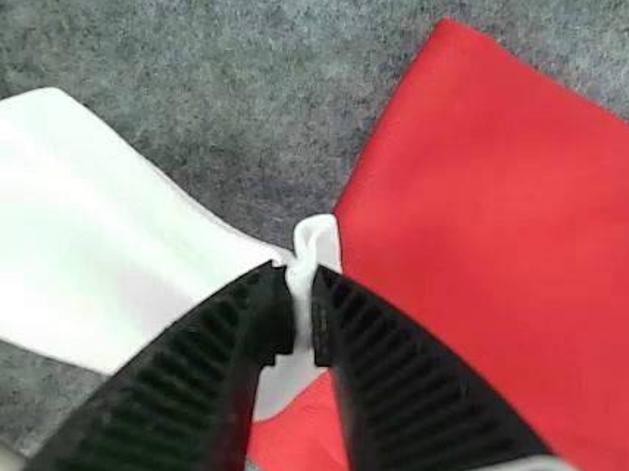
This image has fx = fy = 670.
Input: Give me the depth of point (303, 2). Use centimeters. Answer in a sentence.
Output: It's 18.0 centimeters away.
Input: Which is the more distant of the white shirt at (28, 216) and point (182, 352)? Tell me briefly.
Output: The white shirt at (28, 216), I'd say.
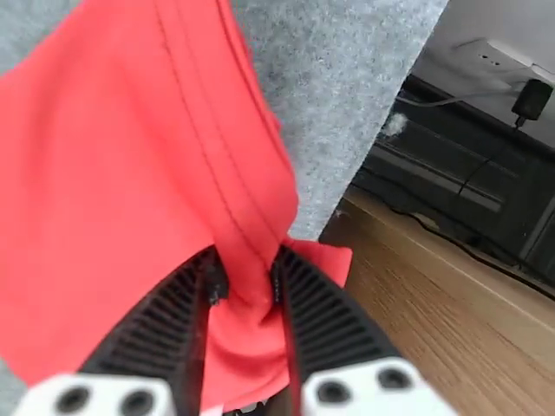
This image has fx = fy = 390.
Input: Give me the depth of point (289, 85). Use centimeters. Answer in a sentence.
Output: It's 15.3 centimeters away.
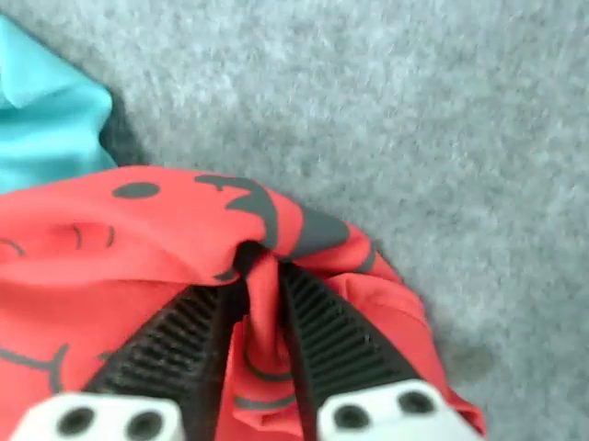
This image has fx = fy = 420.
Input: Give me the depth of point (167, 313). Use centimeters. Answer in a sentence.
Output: It's 10.3 centimeters away.
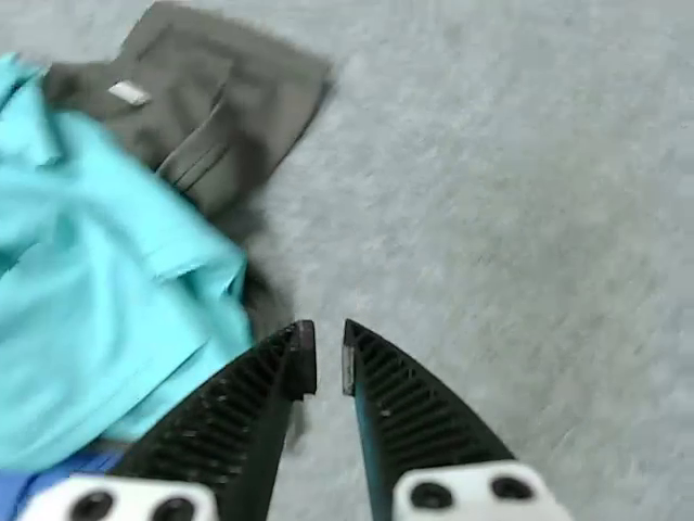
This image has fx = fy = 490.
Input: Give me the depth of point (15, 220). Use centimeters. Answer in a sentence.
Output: It's 25.6 centimeters away.
